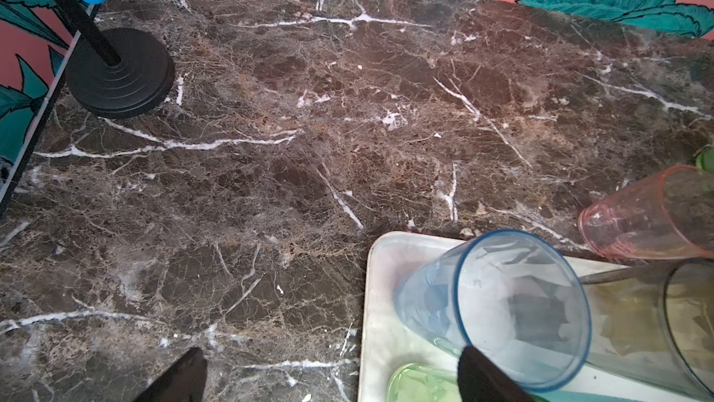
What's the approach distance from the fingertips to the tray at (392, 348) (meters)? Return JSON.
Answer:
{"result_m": 0.121}
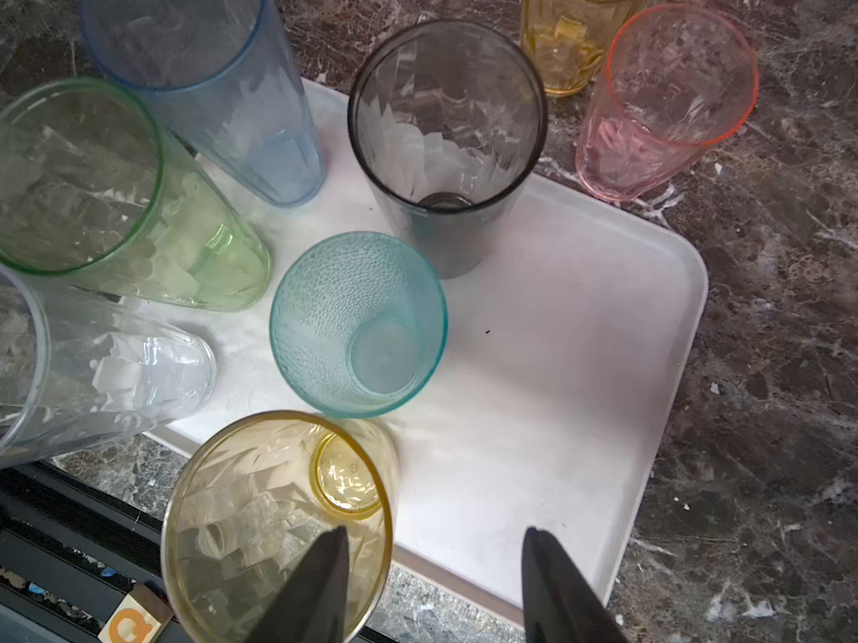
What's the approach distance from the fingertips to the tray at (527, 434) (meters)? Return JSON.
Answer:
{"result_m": 0.158}
